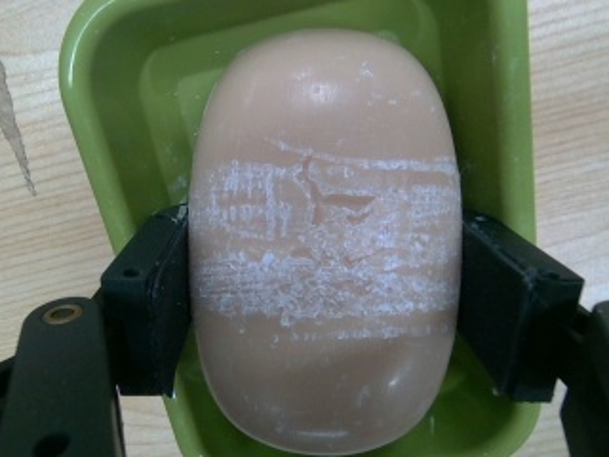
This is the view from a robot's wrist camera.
Input: camera to the green soap dish at (111, 105) distance pls
Output: 9 centimetres.
Input: How far does the camera sit from the surface at (301, 212)?
Output: 7 centimetres.
Input: What's the distance to the surface at (488, 63) from the camera position?
Output: 8 centimetres.
Input: Between the surface at (235, 155) and the surface at (558, 122), which is nearer the lens?
Output: The surface at (235, 155).
Input: Give me the range from the camera to the surface at (153, 176).
Output: 11 centimetres.
Input: How far are the green soap dish at (111, 105) and the surface at (558, 122) from each other?
Output: 12 centimetres.
Input: depth of the surface at (413, 339)
Output: 8 centimetres.
